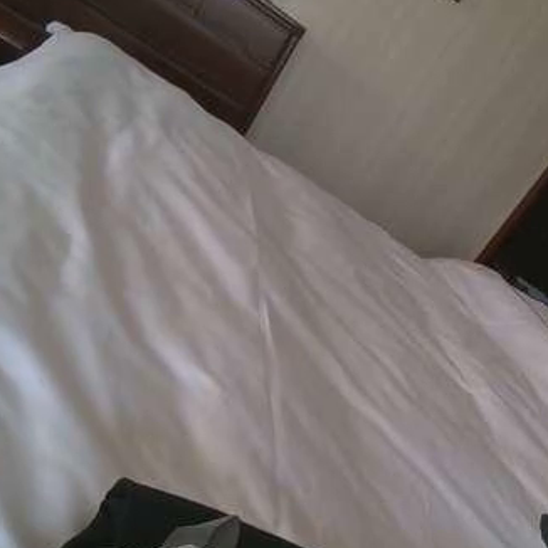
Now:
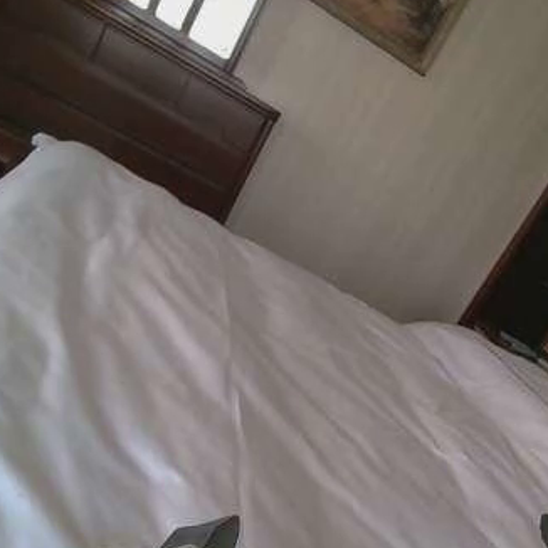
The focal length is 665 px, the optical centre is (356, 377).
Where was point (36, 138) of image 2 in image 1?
[51, 27]
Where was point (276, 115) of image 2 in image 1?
[301, 31]
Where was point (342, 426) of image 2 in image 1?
[370, 348]
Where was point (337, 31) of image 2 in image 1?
out of view
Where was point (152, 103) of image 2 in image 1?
[171, 7]
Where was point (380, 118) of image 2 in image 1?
[409, 44]
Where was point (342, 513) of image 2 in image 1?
[372, 434]
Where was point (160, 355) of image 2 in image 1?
[186, 256]
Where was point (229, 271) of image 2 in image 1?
[254, 182]
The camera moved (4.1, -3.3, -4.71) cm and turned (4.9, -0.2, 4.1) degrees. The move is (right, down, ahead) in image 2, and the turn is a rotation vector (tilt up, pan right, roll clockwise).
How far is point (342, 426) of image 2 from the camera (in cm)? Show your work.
Match in image 1: (370, 348)
Lens distortion: small
Corrected for the turn = (370, 348) rotated by (-4.9, 0.2, -4.1) degrees = (372, 404)
Shift in x = 372 - 342 = 30 px
Pixels from centre = 372 - 356 = 16 px
Depth = (focal length × move right - pixels from centre × move ahead) / shift = (665 × 4.1 - 16 × (-4.71)) / 30 = (2726.5 - (-75.36)) / 30 = 2801.86 / 30 = 93.4 cm
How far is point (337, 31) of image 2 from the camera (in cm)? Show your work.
Match in image 1: out of view, so can't triangulate
Depth ≈ 322.7 cm
